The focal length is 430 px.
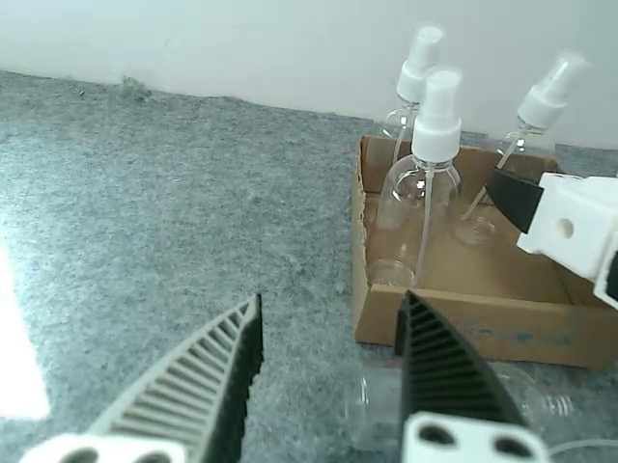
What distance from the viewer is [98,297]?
0.277m

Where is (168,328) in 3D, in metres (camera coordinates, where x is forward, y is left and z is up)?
(0.266, 0.085, -0.058)

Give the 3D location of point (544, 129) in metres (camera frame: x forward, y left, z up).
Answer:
(0.275, -0.148, 0.065)

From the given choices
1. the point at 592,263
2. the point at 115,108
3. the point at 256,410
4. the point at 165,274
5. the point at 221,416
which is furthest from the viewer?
the point at 115,108

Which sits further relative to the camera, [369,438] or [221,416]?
[369,438]

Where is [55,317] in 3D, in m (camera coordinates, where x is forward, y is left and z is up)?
(0.263, 0.152, -0.051)

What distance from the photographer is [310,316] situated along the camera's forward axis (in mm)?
281

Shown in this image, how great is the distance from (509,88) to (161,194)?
0.356m

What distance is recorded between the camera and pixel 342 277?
308mm

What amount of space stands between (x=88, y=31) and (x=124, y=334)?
0.340m

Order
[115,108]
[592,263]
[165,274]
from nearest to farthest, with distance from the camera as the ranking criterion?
[592,263] → [165,274] → [115,108]

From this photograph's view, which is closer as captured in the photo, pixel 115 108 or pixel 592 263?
pixel 592 263

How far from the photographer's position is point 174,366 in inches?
3.76

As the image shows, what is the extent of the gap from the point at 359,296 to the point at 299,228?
0.100m

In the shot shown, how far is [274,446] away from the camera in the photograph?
22.2 centimetres

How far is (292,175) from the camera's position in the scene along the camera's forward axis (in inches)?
15.32

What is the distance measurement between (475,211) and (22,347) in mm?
340

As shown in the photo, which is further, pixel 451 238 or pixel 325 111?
pixel 325 111

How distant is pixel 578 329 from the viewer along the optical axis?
23.7 centimetres

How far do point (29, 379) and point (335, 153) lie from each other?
0.300 meters

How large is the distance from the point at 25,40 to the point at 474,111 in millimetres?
478

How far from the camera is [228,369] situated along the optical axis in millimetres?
95

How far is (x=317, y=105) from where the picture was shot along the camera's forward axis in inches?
18.71
